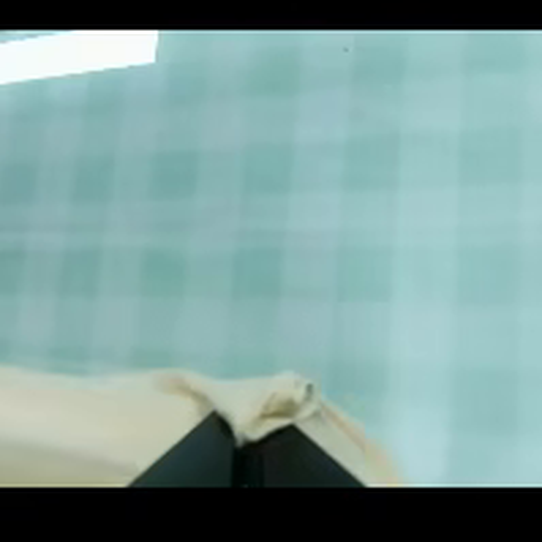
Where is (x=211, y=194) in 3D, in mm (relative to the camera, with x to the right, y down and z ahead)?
(-46, -59, 480)

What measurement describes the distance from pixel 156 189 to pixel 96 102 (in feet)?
0.331

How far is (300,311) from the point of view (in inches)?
17.56

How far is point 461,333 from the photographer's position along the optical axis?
412mm

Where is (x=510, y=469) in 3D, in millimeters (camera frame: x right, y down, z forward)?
(144, 120, 381)

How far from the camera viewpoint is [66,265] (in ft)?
1.675

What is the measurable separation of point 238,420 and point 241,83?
36.5 centimetres

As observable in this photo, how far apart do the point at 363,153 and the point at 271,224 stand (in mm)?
83

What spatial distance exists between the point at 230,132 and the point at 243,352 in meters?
0.170

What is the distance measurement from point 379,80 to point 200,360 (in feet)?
0.787

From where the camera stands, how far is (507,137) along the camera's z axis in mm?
419

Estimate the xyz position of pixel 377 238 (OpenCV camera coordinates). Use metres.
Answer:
(0.074, -0.023, 0.440)

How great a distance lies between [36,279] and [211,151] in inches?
7.24

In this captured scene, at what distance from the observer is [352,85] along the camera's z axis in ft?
1.503

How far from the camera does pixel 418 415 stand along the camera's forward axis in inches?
15.94

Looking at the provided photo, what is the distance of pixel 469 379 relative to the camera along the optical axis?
40.2 cm

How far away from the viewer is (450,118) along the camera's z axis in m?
0.433

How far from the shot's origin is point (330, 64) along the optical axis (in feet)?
1.528
